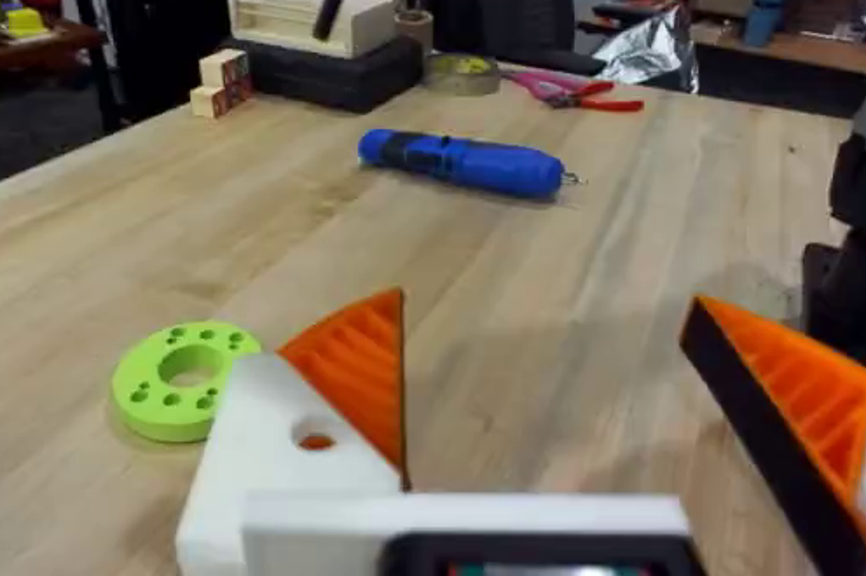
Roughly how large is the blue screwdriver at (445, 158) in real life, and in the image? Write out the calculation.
Actual size ≈ 22.7 cm
Opposite edges: (358, 144), (577, 181)
Size in pixels = √((577 − 358)² + (181 − 144)²) = 222 px
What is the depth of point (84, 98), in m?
3.15
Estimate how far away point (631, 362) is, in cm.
42.4
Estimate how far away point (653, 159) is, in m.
0.70
